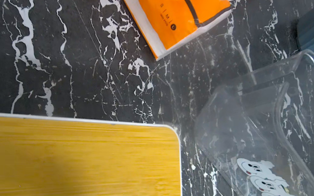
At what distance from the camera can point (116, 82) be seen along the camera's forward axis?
0.24 m

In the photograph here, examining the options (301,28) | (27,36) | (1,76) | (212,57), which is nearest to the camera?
(1,76)

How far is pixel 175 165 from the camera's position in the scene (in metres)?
0.15

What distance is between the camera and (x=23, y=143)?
0.303 feet

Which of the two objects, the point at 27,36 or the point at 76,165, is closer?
the point at 76,165

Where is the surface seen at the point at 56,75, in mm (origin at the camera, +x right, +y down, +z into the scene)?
(-106, -22, 200)

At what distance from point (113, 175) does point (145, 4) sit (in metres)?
0.19

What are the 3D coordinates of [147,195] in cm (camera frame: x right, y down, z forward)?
(-0.7, 5.9, 12.9)

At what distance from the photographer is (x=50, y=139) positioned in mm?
101

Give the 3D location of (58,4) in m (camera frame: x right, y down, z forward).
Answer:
(-0.110, -0.097, 0.218)

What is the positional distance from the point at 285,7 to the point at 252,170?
38.2 cm

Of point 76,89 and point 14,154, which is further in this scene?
point 76,89

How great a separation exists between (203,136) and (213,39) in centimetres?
14.9

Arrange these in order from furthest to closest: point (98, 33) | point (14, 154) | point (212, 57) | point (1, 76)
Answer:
point (212, 57)
point (98, 33)
point (1, 76)
point (14, 154)

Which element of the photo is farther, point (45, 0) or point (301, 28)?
point (301, 28)

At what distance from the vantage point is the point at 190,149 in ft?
0.94

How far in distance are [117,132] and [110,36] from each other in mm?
155

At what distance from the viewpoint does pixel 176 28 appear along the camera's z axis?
0.769 ft

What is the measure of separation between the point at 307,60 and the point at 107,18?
0.23 m

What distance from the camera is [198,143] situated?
0.965ft

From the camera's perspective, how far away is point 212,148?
29.6cm

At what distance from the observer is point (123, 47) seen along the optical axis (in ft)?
0.84

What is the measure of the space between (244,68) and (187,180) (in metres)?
0.21
